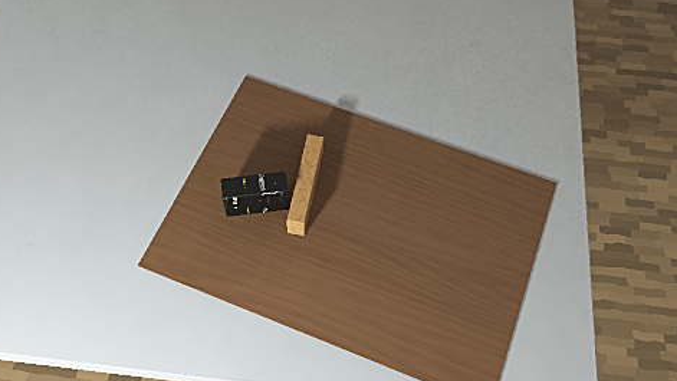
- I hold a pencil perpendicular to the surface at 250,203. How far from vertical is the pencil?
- 90 degrees
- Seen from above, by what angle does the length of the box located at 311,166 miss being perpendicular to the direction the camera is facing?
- 80 degrees
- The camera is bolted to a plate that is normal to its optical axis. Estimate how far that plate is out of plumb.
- 61 degrees
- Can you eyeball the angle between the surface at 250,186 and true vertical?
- 89 degrees
